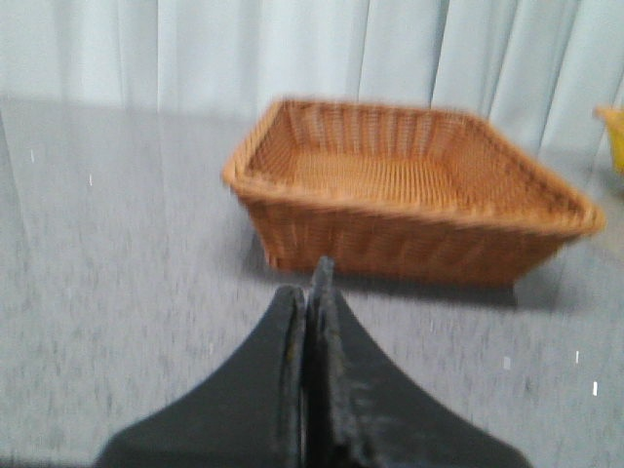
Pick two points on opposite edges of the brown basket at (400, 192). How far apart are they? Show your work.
Physical span ≈ 23.5 cm
Edges: (223, 178), (600, 209)
Span in pixels = sqrt((600 - 223)^2 + (209 - 178)^2) = 378 px
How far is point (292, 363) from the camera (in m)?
0.089
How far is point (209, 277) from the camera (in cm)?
31.3
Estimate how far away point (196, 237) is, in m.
0.365
